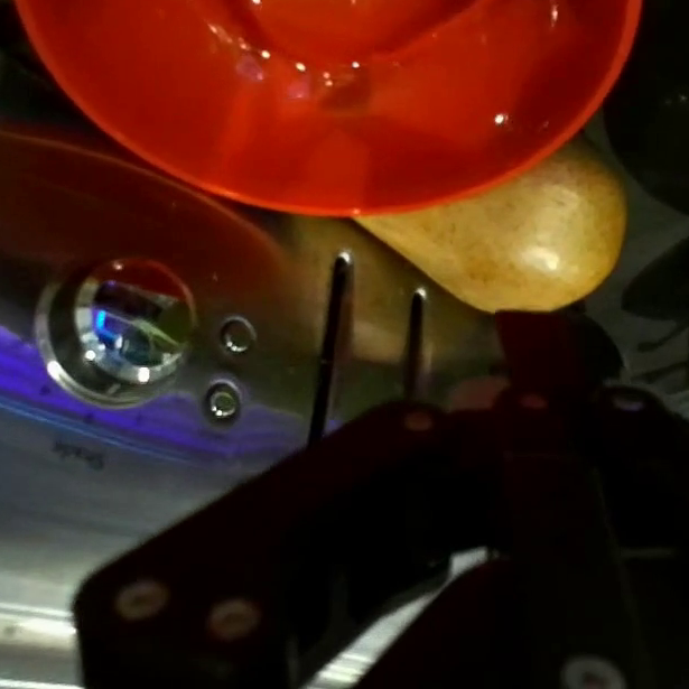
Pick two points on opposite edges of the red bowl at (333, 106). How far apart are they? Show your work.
Physical size ≈ 13.6 cm
Opposite edges: (34, 49), (630, 49)
Size in pixels = 630 - 34 = 596 px
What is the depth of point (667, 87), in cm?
25.9
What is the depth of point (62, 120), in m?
0.217
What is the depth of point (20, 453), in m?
0.188
